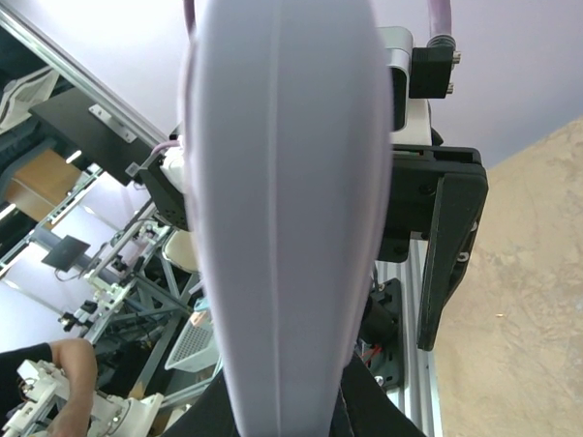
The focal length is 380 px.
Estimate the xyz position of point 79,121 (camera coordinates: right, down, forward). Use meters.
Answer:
(-0.454, -0.209, 0.808)

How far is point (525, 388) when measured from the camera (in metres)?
0.40

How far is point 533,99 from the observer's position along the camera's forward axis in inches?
25.26

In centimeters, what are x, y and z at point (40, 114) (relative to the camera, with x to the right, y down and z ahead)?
(-49.6, -20.6, 74.2)

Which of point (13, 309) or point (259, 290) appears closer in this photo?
point (259, 290)

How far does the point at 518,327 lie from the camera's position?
0.45m

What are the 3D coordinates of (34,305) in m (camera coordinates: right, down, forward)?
(-2.383, 0.803, 3.480)

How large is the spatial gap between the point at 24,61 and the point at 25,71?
9.1 centimetres

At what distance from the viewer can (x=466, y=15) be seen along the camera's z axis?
0.59 meters

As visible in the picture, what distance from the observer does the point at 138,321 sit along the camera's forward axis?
3.51 metres

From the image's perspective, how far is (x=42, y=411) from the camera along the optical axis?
860 mm

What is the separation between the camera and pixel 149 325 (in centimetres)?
357.1

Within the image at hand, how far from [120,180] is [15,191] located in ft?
12.13

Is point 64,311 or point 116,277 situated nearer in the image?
point 116,277

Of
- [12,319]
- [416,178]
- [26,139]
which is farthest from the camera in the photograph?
[26,139]

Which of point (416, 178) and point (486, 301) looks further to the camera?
point (486, 301)

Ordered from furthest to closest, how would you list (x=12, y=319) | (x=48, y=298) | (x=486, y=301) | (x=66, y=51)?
(x=48, y=298)
(x=12, y=319)
(x=66, y=51)
(x=486, y=301)

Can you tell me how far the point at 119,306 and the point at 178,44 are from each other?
2873 millimetres

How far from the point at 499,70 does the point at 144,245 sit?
143.08 inches

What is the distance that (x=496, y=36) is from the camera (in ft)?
1.95

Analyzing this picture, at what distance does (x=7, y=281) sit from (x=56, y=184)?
101.9cm

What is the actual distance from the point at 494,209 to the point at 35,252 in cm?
382.7

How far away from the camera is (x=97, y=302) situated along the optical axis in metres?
3.18
